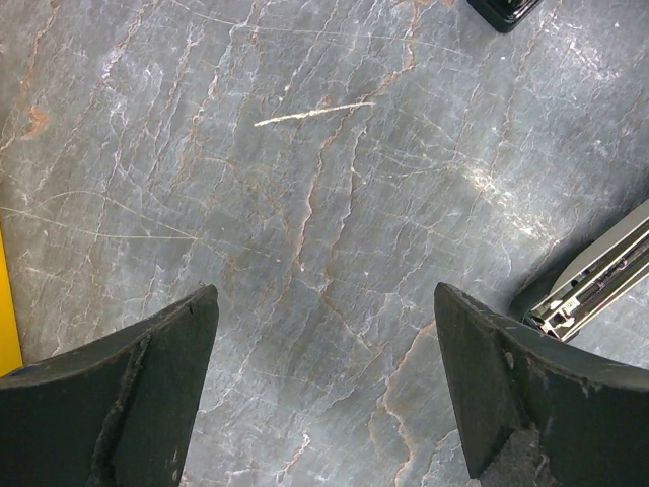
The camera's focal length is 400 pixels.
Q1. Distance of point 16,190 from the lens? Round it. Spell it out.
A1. Nine inches.

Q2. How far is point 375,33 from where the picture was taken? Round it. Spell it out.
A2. Nine inches.

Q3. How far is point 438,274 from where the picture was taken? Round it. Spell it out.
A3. Nine inches.

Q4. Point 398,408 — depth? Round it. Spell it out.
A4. Nine inches.

